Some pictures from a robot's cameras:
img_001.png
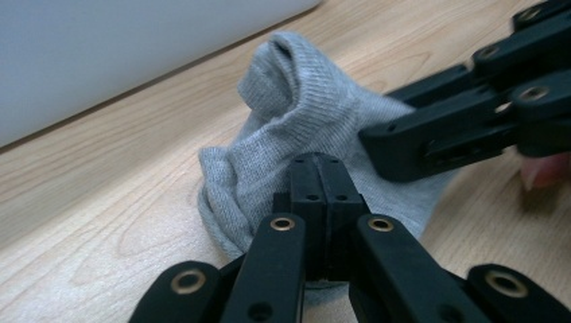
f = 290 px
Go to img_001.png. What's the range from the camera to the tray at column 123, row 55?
Roughly 13.1cm.
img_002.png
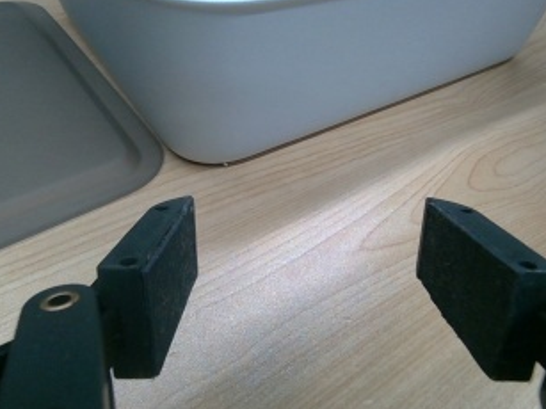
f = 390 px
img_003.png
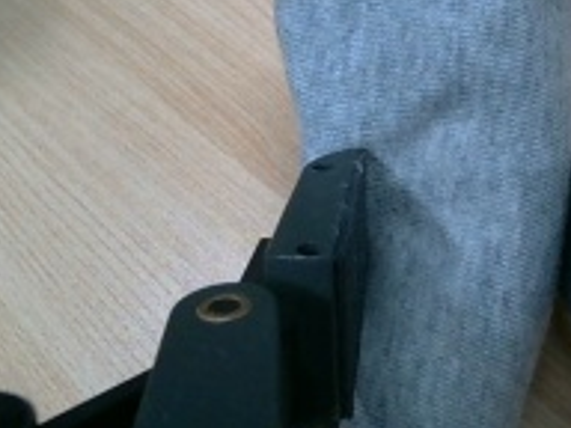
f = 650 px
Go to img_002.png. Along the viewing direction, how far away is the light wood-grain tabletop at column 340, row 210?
About 17.7cm from the camera.
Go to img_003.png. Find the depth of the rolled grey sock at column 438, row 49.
8.1cm, roughly.
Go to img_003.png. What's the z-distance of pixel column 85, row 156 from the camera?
About 17.6cm from the camera.
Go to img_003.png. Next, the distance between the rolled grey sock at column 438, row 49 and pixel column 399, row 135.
Approximately 1.3cm.
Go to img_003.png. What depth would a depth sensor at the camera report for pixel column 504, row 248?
The camera is 8.2cm from pixel column 504, row 248.
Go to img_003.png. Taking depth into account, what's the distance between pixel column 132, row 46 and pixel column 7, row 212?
Roughly 5.4cm.
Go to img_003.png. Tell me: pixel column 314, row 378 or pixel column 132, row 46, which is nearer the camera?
Pixel column 314, row 378, I think.
